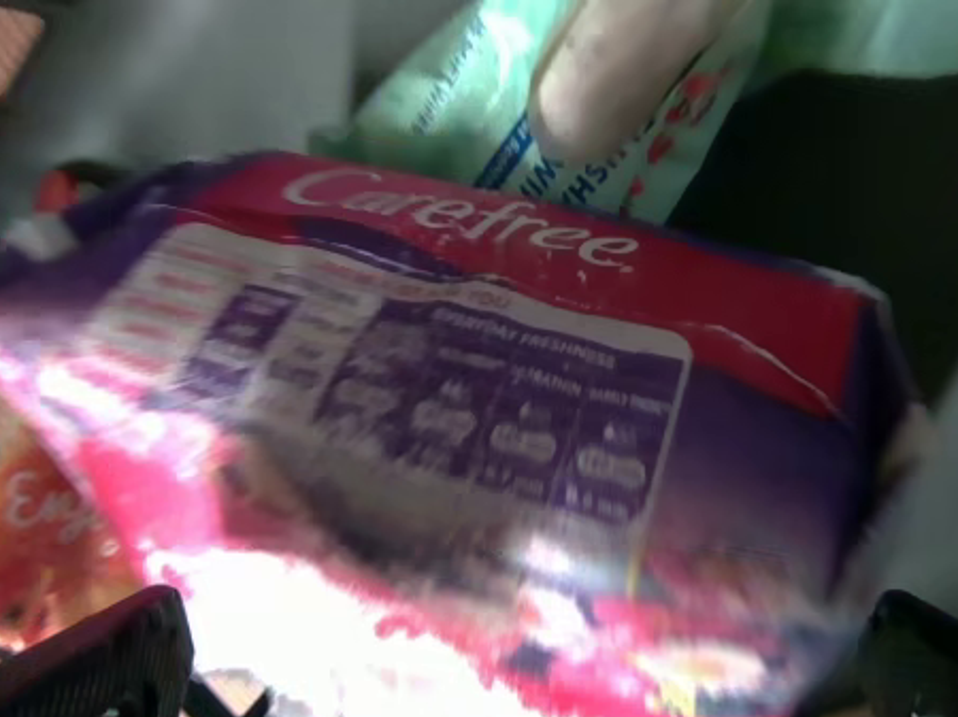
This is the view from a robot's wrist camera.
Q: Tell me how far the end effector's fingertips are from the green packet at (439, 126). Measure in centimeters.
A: It measures 7.9cm.
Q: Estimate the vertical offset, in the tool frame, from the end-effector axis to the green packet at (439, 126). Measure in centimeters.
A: Move 6.0cm up.
